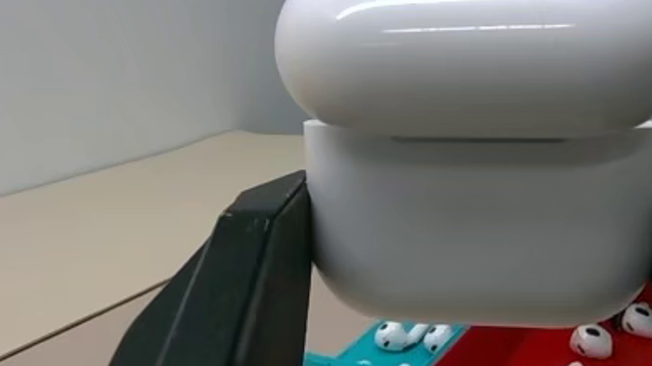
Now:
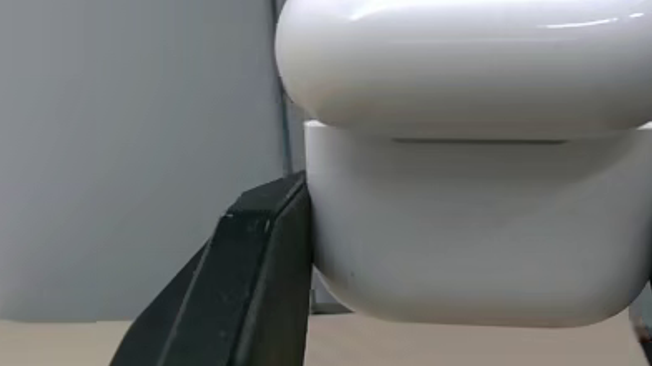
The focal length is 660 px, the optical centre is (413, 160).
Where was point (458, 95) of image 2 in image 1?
moved
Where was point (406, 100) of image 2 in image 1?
moved
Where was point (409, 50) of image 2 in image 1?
moved
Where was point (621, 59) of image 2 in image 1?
moved
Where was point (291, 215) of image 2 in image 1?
on the gripper
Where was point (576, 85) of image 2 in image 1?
moved
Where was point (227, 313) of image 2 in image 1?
on the gripper
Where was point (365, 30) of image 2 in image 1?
moved
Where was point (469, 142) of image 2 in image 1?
moved
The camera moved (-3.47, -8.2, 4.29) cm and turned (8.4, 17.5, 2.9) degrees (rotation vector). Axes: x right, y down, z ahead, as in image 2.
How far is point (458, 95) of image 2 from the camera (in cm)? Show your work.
Match in image 1: it moved, so can't triangulate
Depth ≈ 7.5 cm
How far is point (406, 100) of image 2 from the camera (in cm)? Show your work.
Match in image 1: it moved, so can't triangulate
Depth ≈ 7.6 cm
